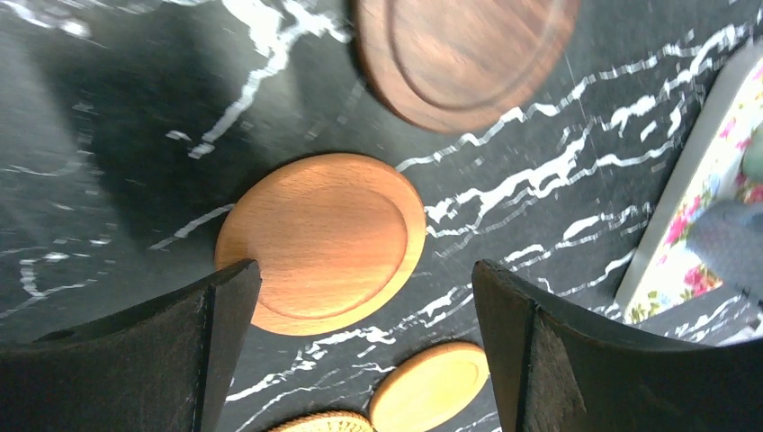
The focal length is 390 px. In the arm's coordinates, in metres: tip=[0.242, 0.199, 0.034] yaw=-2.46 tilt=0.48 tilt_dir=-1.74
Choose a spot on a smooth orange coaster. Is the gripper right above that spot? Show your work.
Smooth orange coaster: pixel (319, 242)
Going straight down, the gripper lands at: (348, 243)
Error right in the image: about -0.012 m
Error up in the image: about 0.003 m
Image right, in the arm's axes = (cos(yaw), sin(yaw)) = (cos(-2.46), sin(-2.46)) = (-0.777, -0.630)
Image up, in the arm's axes = (-sin(yaw), cos(yaw)) = (0.630, -0.777)
Move = error right * image right + error up * image up = -0.012 * (-0.777, -0.630) + 0.003 * (0.630, -0.777) = (0.011, 0.005) m
Target = tip + move = (0.242, 0.199) + (0.011, 0.005) = (0.253, 0.204) m
Distance to move = sqrt(0.011^2 + 0.005^2) = 0.012 m
Lined up (within 0.02 m)? 0.012 < 0.02, so yes
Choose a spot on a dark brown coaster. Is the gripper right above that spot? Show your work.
Dark brown coaster: pixel (467, 54)
Going straight down, the gripper lands at: (348, 243)
Error right in the image: about 0.048 m
Error up in the image: about 0.070 m
Image right, in the arm's axes = (cos(yaw), sin(yaw)) = (cos(-2.46), sin(-2.46)) = (-0.777, -0.630)
Image up, in the arm's axes = (-sin(yaw), cos(yaw)) = (0.630, -0.777)
Move = error right * image right + error up * image up = 0.048 * (-0.777, -0.630) + 0.070 * (0.630, -0.777) = (0.007, -0.085) m
Target = tip + move = (0.242, 0.199) + (0.007, -0.085) = (0.249, 0.114) m
Distance to move = sqrt(0.007^2 + (-0.085)^2) = 0.085 m
Lined up (within 0.02 m)? 0.085 >= 0.02, so no
